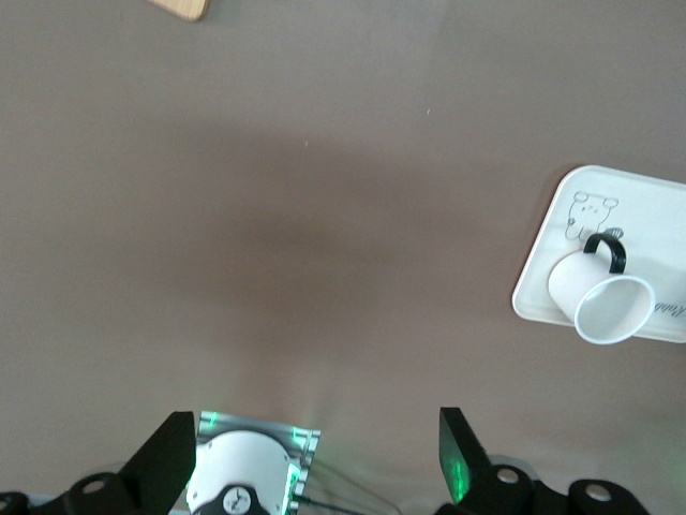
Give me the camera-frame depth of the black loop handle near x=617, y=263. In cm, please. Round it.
I'd estimate 47 cm.
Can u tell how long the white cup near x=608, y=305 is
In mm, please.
Around 119 mm long.
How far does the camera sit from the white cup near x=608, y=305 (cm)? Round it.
About 54 cm from the camera.
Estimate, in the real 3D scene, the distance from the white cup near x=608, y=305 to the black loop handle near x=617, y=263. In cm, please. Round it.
Approximately 9 cm.
